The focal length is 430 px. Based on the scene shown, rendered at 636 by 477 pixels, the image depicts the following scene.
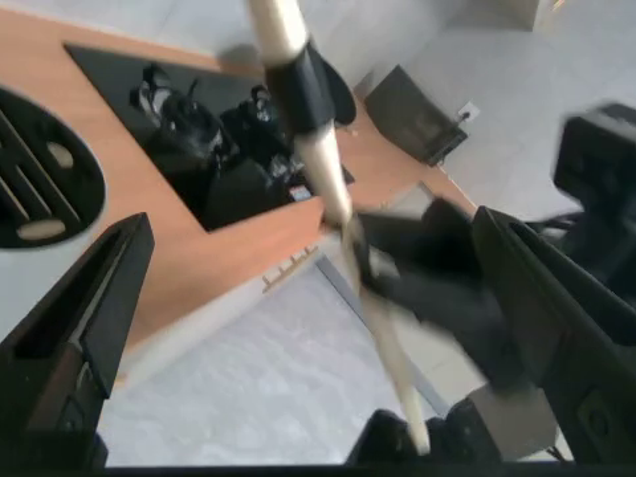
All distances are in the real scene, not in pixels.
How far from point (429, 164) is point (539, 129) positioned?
44.4 centimetres

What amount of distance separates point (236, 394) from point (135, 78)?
1124 millimetres

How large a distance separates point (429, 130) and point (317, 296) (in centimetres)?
97.1

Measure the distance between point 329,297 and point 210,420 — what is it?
1.09 meters

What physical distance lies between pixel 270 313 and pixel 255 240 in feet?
3.91

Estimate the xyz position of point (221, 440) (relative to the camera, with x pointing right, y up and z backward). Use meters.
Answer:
(-0.314, -0.654, -1.350)

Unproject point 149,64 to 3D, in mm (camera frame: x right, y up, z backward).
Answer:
(-325, 334, -798)

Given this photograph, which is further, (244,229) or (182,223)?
(244,229)

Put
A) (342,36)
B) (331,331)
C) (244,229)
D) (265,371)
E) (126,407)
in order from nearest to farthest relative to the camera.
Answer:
(244,229) → (126,407) → (342,36) → (265,371) → (331,331)

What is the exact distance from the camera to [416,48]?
6.132 feet

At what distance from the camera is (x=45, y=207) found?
216 mm

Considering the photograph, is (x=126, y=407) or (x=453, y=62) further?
(x=453, y=62)

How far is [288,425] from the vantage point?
1.62m

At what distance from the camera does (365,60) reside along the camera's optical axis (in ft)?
5.33

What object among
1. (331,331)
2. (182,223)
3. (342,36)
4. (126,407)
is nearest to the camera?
(182,223)

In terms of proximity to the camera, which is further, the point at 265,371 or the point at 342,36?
the point at 265,371

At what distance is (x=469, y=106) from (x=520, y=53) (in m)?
0.26

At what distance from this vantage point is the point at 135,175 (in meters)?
0.58

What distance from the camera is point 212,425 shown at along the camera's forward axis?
1.35 m

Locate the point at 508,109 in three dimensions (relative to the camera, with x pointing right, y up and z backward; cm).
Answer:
(77.5, 53.1, -183.4)

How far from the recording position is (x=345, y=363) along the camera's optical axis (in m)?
2.15

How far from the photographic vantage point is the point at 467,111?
1.89 meters

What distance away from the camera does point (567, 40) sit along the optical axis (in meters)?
1.70
